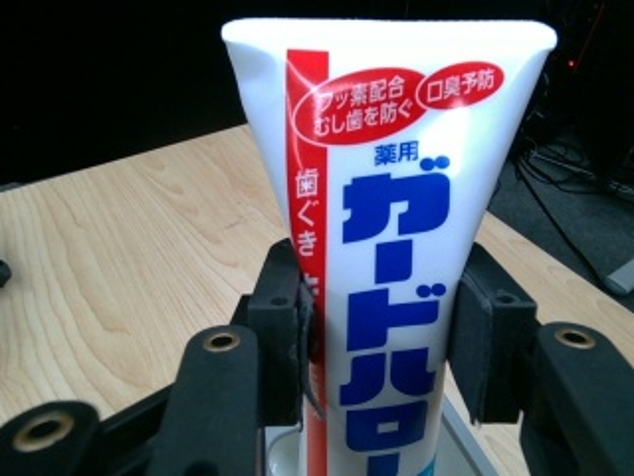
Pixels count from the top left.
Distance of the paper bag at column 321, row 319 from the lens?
paper bag not visible
Is a white toothpaste tube in the frame? Write 1 for yes and 0 for no.
1
